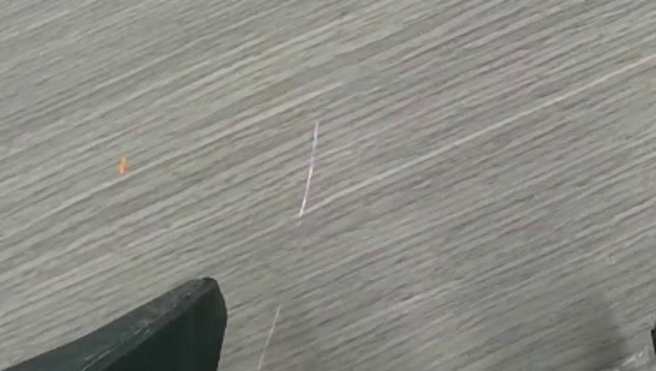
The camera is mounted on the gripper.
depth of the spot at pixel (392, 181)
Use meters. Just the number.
0.200
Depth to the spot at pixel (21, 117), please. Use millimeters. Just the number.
236
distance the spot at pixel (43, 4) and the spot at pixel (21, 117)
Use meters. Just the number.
0.041
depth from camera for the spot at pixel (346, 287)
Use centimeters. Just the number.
19.1
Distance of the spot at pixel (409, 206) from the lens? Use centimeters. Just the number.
19.6
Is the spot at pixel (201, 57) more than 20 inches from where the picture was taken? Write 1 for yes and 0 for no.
0
